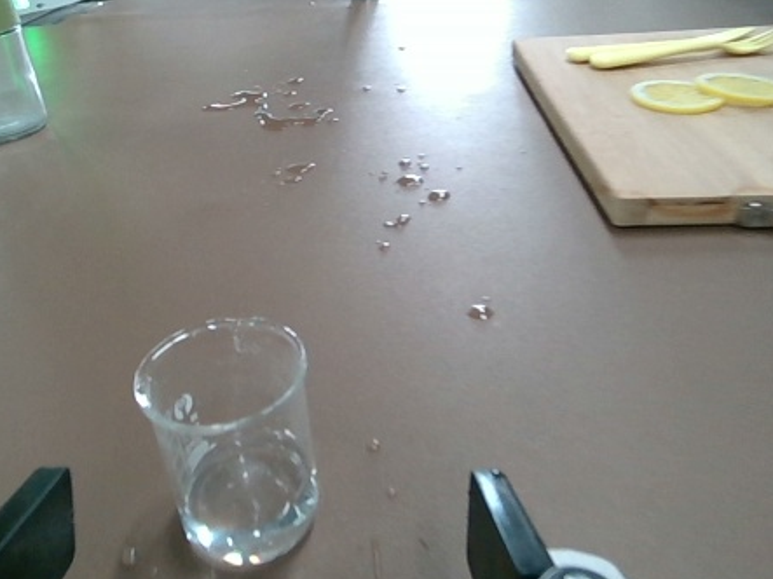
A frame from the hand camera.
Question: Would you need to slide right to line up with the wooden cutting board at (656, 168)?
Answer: yes

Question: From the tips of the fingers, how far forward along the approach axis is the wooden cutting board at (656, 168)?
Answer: 21.2 centimetres forward.

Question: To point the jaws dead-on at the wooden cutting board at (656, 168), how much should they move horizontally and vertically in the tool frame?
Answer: 19.6 centimetres right / 7.5 centimetres up.

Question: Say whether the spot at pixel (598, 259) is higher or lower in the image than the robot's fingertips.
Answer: Higher.

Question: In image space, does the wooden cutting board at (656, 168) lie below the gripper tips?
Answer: No.

